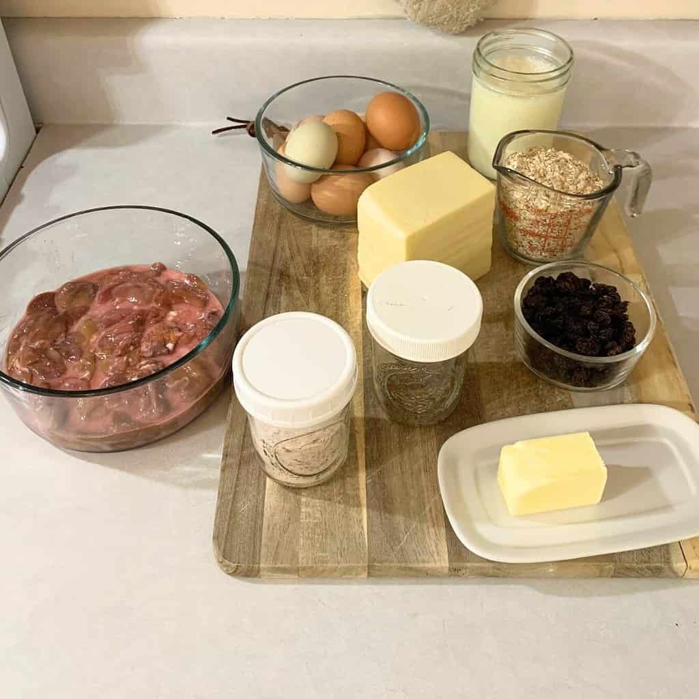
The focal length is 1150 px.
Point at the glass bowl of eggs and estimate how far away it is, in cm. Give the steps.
Pixel: (338, 141)
Edges: (265, 170), (424, 108)
Apparent size = √((424 − 265)² + (170 − 108)²) = 171 px
Physical size ≈ 13.9 cm
Distance = focal length × physical size / apparent size = 1150 × 13.9 / 171 = 93.5 cm
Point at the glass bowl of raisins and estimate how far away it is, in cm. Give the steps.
Pixel: (581, 324)
Edges: (515, 308), (650, 341)
Apparent size = √((650 − 515)² + (341 − 308)²) = 139 px
Physical size ≈ 10.0 cm
Distance = focal length × physical size / apparent size = 1150 × 10.0 / 139 = 82.7 cm
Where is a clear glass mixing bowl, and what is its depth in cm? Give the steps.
Pixel: (322, 105)
Edges: (262, 164), (409, 92)
Apparent size = √((409 − 262)² + (164 − 92)²) = 164 px
Physical size ≈ 14.0 cm
Distance = focal length × physical size / apparent size = 1150 × 14.0 / 164 = 98.2 cm
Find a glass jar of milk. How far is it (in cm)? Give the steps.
Pixel: (515, 89)
Edges: (473, 166), (546, 31)
Apparent size = √((546 − 473)² + (166 − 31)²) = 153 px
Physical size ≈ 12.4 cm
Distance = focal length × physical size / apparent size = 1150 × 12.4 / 153 = 93.2 cm
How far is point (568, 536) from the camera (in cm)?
74.9
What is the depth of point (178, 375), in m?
0.785
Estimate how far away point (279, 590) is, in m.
0.744
